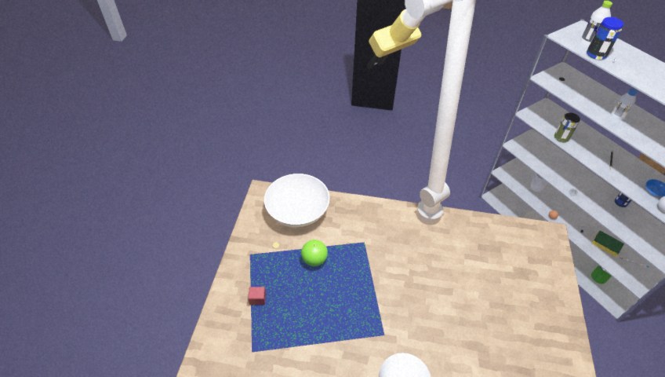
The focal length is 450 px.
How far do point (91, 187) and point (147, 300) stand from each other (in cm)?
86.6

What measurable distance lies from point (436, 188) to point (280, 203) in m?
0.476

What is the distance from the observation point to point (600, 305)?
85.56 inches

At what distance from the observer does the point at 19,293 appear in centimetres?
217.7

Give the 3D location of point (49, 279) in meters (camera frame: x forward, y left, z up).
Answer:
(2.228, 1.388, -0.445)

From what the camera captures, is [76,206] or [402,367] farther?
[76,206]

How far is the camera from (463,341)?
3.745 feet

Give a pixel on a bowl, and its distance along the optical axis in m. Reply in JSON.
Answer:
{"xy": [296, 199], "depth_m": 1.426}

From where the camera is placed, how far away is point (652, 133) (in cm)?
176.0

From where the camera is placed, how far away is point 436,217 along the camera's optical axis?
135.2cm

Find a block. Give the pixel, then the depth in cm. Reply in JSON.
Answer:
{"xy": [256, 295], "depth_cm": 117.5}

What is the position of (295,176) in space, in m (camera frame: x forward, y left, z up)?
(1.422, 0.117, 0.038)

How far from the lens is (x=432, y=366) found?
3.609 feet

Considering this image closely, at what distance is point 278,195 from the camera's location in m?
1.414

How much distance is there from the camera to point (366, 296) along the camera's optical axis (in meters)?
1.217

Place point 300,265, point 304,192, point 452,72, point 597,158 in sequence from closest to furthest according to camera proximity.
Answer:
point 452,72
point 300,265
point 304,192
point 597,158

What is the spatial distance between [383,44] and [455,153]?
1.851 m

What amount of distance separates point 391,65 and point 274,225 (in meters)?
1.785

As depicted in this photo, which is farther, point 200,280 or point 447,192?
point 200,280
